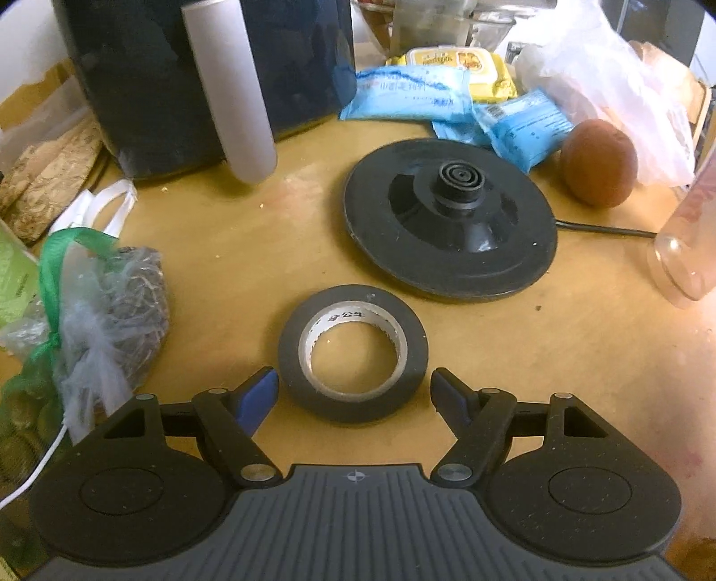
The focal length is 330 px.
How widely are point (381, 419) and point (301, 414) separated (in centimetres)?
4.0

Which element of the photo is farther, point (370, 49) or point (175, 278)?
point (370, 49)

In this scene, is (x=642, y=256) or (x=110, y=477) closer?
(x=110, y=477)

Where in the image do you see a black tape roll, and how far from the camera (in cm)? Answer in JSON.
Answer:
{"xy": [414, 352], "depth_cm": 15.4}

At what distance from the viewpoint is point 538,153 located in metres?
0.219

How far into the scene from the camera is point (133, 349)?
0.524 feet

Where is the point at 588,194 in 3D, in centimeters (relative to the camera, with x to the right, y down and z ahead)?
(18.3, -8.0, 20.9)

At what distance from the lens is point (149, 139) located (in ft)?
0.682

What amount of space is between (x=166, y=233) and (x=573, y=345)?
0.295 m

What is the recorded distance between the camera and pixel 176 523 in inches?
1.60

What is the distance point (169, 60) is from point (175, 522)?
25.5 cm

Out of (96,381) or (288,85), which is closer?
(96,381)

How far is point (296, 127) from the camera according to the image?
25.4 centimetres

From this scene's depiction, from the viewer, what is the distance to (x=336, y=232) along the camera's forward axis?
21.6 centimetres

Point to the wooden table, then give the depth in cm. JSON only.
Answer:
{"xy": [250, 250], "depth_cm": 21.3}

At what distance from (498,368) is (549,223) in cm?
11.2

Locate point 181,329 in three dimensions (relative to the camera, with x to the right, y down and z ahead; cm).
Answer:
(-10.9, 2.1, 18.5)

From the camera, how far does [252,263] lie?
0.683ft

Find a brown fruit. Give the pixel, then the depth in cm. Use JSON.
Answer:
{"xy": [598, 163], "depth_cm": 18.2}

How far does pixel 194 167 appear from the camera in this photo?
0.820 ft
